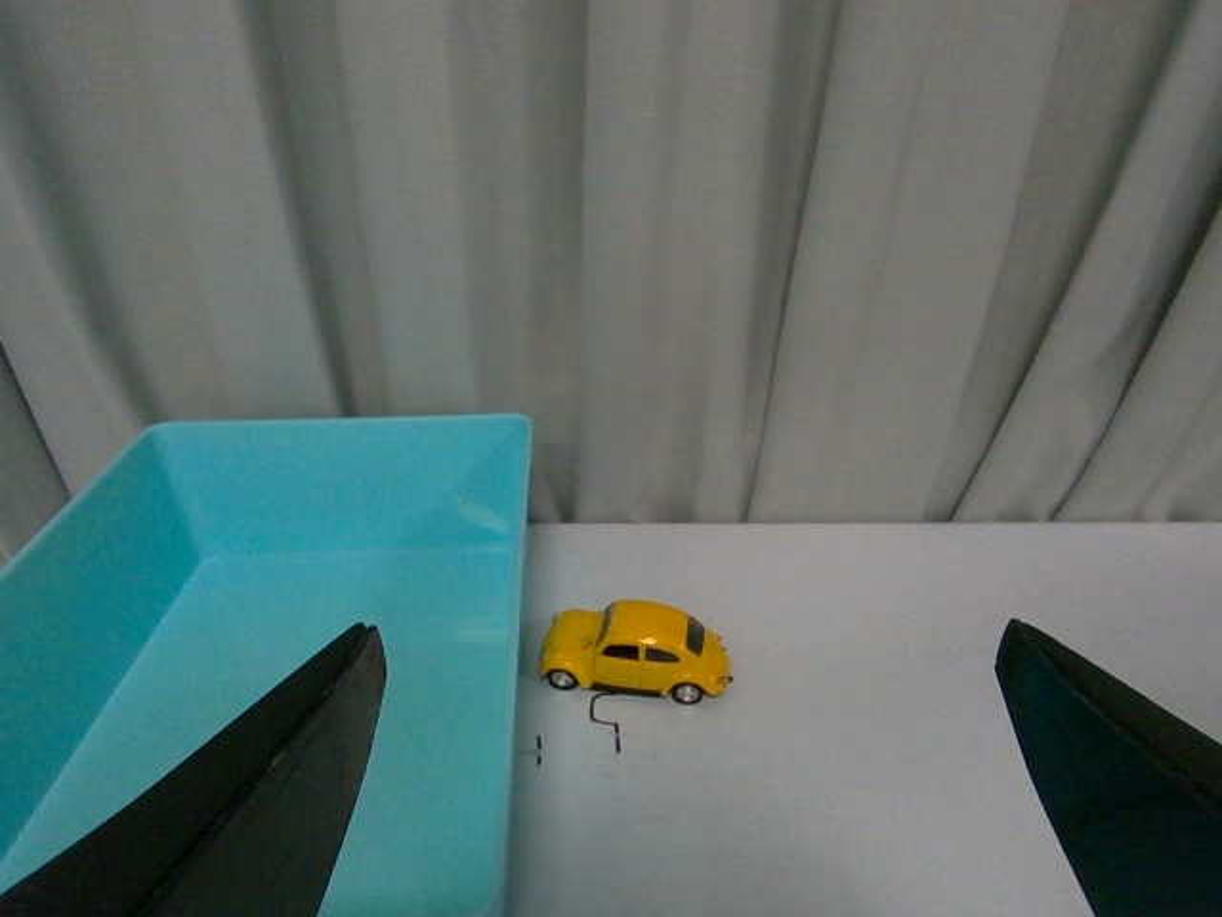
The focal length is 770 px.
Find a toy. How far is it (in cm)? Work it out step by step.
Pixel: (634, 648)
Endpoints: (546, 637), (728, 660)
Apparent size = sqrt((728 - 546)**2 + (660 - 637)**2) = 183 px
True size ~ 10.2 cm
Depth = focal length * true size / apparent size = 770 * 10.2 / 183 = 42.9 cm
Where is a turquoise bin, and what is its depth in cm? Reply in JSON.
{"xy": [226, 545], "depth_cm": 51.7}
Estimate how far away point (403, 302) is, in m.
0.458
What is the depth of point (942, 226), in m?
0.428
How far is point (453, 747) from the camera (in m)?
0.393
